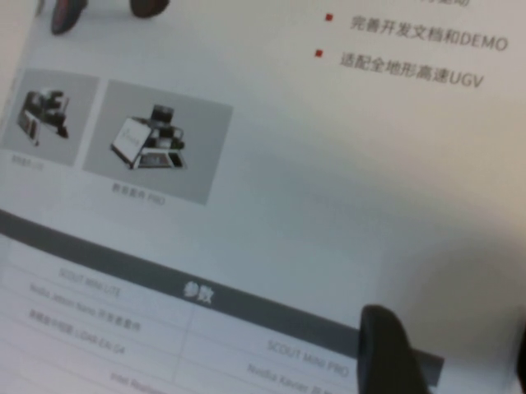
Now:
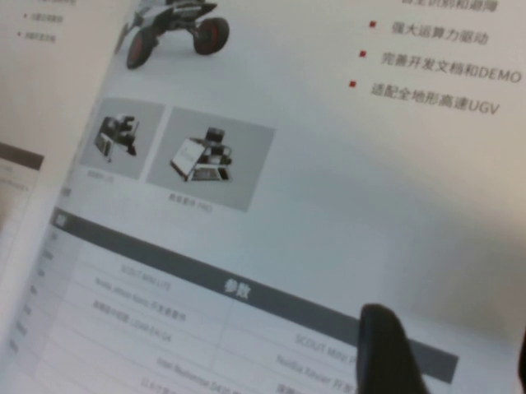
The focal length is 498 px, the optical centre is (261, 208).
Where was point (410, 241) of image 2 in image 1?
[381, 224]
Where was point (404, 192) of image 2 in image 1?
[373, 173]
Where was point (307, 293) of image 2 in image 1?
[274, 285]
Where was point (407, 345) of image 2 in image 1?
on the gripper
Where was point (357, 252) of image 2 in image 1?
[326, 239]
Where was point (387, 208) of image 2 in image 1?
[355, 190]
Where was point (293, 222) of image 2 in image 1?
[254, 209]
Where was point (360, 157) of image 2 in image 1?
[325, 135]
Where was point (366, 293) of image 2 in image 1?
[338, 282]
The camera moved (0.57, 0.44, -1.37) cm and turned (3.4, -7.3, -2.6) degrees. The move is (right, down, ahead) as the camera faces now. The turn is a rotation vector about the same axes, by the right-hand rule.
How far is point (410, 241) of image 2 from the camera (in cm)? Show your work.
In image 1: (381, 224)
Lens distortion: small
Corrected for the turn = (381, 224) rotated by (-3.4, 7.3, 2.6) degrees = (450, 262)
Disparity in x = 450 − 410 = 40 px
Pixels from centre = 450 − 261 = 189 px
Depth = (focal length × move right − pixels from centre × move ahead) ÷ disparity = (498 × 0.57 − 189 × (-1.37)) ÷ 40 = (283.86 − (-258.93)) ÷ 40 = 542.79 ÷ 40 = 13.6 cm
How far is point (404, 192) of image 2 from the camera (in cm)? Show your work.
In image 1: (373, 173)
Lens distortion: small
Corrected for the turn = (373, 173) rotated by (-3.4, 7.3, 2.6) degrees = (443, 209)
Disparity in x = 443 − 404 = 39 px
Pixels from centre = 443 − 261 = 182 px
Depth = (focal length × move right − pixels from centre × move ahead) ÷ disparity = (498 × 0.57 − 182 × (-1.37)) ÷ 39 = (283.86 − (-249.34)) ÷ 39 = 533.2 ÷ 39 = 13.7 cm
